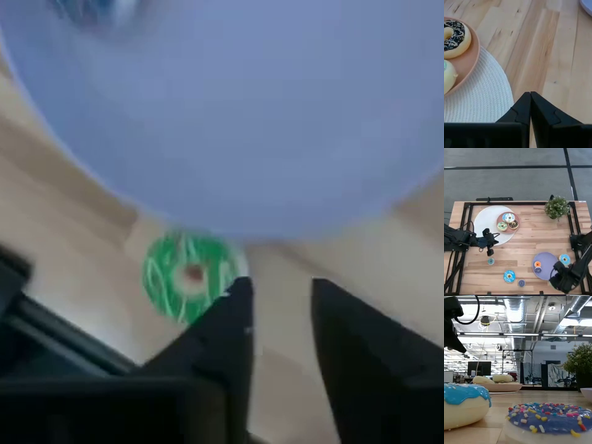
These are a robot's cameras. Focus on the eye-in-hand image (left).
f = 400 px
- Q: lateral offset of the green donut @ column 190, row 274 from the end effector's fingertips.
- Left 3.4 cm.
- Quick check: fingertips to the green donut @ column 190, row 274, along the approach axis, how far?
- Approx. 6.5 cm.
